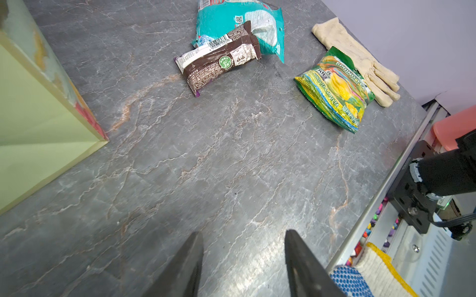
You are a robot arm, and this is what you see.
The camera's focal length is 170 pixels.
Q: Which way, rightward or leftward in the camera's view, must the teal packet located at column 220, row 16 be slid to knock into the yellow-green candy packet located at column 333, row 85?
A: Rightward.
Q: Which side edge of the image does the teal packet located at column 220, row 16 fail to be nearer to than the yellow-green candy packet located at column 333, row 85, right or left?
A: Right.
